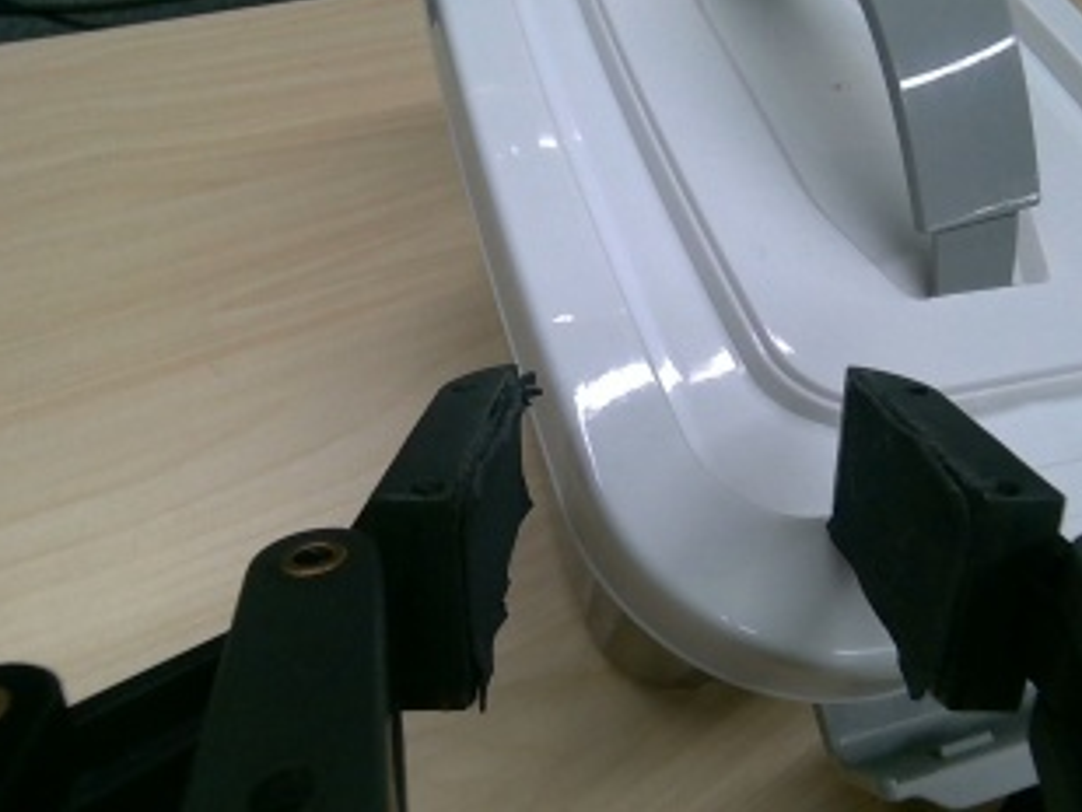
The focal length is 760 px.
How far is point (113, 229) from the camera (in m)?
0.284
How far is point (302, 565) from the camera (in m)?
0.068
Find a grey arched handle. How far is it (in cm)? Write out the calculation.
Pixel: (936, 12)
Edge pixels: (902, 136), (1027, 102)
Apparent size = √((1027 − 902)² + (136 − 102)²) = 130 px
True size ≈ 2.3 cm
Distance = focal length × true size / apparent size = 760 × 2.3 / 130 = 13.4 cm
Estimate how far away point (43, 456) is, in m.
0.234
